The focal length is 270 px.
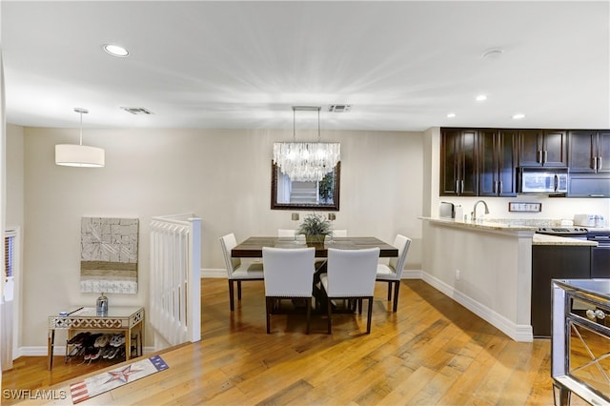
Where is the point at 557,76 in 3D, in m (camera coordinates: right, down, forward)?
(2.35, -1.18, 2.54)

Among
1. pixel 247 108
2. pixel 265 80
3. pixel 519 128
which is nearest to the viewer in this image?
pixel 265 80

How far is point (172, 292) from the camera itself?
9.68 ft

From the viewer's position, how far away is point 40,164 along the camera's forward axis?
4637 millimetres

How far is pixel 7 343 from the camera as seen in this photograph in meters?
3.80

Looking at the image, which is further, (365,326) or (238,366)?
(365,326)

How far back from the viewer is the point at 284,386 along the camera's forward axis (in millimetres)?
1921

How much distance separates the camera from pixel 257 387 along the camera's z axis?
191 centimetres

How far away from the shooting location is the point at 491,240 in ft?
9.59

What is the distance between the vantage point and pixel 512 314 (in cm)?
263

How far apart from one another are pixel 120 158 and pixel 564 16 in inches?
222

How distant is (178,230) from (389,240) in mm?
3325

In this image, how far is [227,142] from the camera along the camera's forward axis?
4.68 m

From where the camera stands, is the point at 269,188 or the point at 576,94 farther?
the point at 269,188

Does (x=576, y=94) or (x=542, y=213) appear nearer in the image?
(x=576, y=94)

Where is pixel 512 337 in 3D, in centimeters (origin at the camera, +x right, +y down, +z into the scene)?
(196, 128, 258)

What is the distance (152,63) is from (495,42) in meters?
2.75

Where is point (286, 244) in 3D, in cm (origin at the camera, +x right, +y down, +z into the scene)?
(-22, 50, 329)

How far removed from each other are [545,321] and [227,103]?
4.05m

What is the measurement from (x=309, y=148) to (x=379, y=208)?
5.62ft

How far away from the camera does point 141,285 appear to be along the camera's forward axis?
4.68 meters

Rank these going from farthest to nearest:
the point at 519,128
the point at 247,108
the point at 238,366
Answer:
the point at 519,128, the point at 247,108, the point at 238,366

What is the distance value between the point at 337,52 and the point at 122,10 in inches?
58.2
